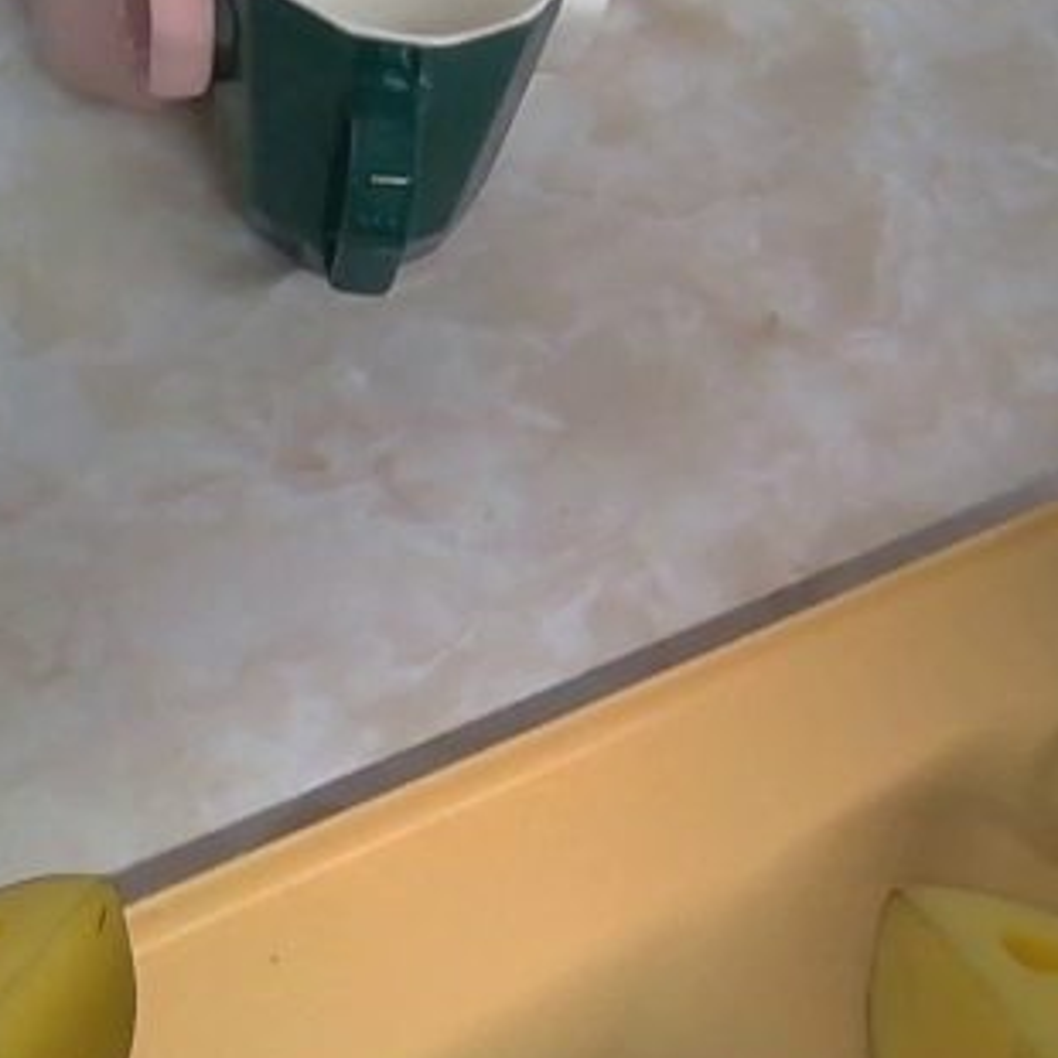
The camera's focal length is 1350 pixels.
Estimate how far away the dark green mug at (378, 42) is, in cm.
32.1
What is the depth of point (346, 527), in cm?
35.9
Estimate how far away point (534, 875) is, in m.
0.323
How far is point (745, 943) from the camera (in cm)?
32.7
